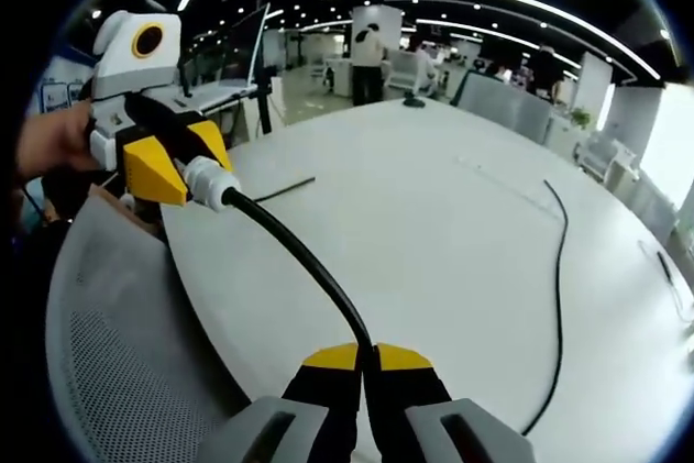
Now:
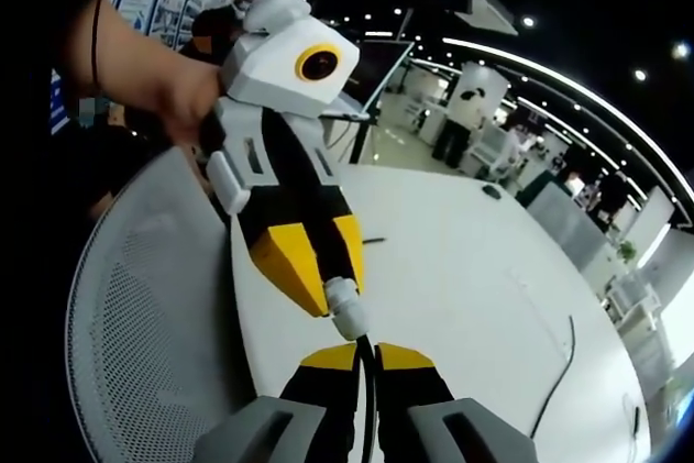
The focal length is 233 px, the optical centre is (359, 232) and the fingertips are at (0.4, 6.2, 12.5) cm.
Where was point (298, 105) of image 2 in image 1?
[148, 78]
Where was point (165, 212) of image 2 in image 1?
[104, 251]
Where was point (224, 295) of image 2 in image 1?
[180, 298]
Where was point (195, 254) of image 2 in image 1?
[141, 275]
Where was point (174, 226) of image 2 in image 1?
[117, 259]
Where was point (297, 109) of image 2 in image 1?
[150, 82]
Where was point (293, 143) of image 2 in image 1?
[149, 102]
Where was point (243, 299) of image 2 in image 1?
[196, 287]
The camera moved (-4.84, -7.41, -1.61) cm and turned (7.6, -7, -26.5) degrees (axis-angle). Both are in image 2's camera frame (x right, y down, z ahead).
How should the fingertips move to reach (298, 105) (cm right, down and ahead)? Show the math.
Same point in image 1: (148, 78)
Lens distortion: too large to triangulate
Estimated depth ~ 13.1 cm
Right of the camera ~ -3.9 cm
Down from the camera ~ -8.2 cm
From the fingertips = (right, down, depth) - fingertips = (-3.9, -8.2, 13.1) - (0.4, 6.2, 12.5) = (-4.3, -14.4, 0.6) cm
Between the fingers? no
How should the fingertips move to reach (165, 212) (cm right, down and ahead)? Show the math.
Same point in image 1: (104, 251)
Lens distortion: too large to triangulate
Estimated depth ~ 20.8 cm
Right of the camera ~ -23.3 cm
Down from the camera ~ -2.3 cm
From the fingertips = (right, down, depth) - fingertips = (-23.3, -2.3, 20.8) - (0.4, 6.2, 12.5) = (-23.7, -8.5, 8.3) cm
Between the fingers? no
